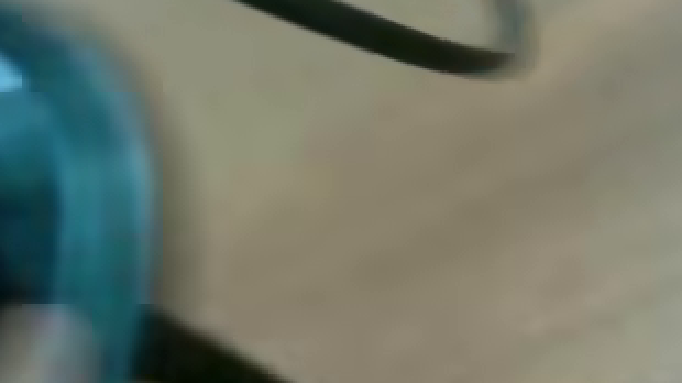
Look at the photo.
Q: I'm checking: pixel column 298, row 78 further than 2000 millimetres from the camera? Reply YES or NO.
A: NO
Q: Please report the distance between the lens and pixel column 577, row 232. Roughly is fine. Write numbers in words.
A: Four hundred forty-seven millimetres
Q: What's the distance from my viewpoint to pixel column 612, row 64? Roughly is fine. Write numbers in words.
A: Four hundred ninety-eight millimetres
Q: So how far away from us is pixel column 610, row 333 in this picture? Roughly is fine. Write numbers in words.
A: Three hundred ninety millimetres
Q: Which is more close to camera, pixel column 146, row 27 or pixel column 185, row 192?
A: Pixel column 146, row 27
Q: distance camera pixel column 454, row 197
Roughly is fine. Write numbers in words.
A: Five hundred sixty-nine millimetres
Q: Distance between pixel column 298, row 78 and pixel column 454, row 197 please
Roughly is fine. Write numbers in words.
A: One hundred ninety-nine millimetres
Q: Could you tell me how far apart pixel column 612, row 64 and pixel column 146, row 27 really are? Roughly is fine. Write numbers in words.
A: Four hundred three millimetres
